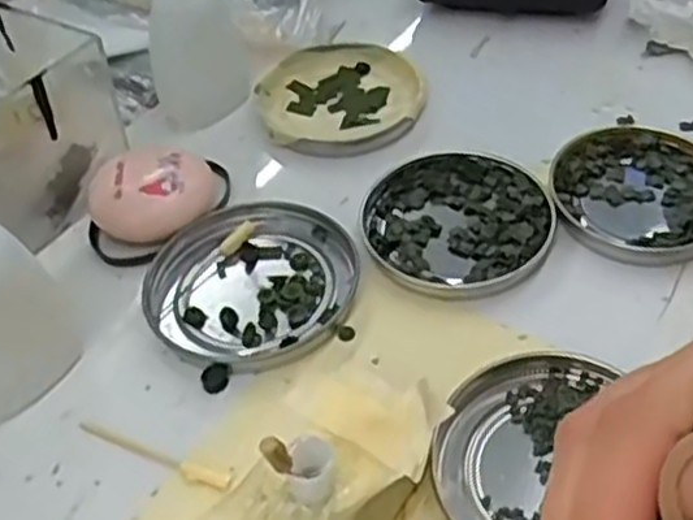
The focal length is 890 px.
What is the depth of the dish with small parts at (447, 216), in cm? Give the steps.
Edges: (361, 222), (558, 222)
Physical size ≈ 8.2 cm
Size in the image = 558 − 361 = 197 px
Distance = focal length × physical size ÷ size in the image = 890 × 8.2 ÷ 197 = 37.0 cm
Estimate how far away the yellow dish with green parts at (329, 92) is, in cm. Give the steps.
Edges: (255, 105), (426, 95)
Physical size ≈ 8.4 cm
Size in the image = √((426 − 255)² + (105 − 95)²) = 171 px
Distance = focal length × physical size ÷ size in the image = 890 × 8.4 ÷ 171 = 43.7 cm
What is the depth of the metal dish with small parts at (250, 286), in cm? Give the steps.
Edges: (141, 286), (358, 286)
Physical size ≈ 8.4 cm
Size in the image = 358 − 141 = 217 px
Distance = focal length × physical size ÷ size in the image = 890 × 8.4 ÷ 217 = 34.5 cm
